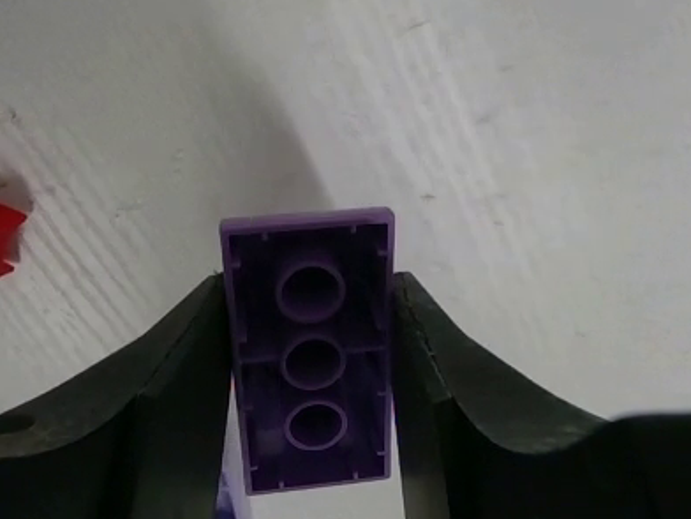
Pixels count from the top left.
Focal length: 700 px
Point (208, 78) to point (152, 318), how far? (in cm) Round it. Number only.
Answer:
7
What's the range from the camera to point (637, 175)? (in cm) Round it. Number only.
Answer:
19
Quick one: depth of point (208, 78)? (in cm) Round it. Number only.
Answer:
16
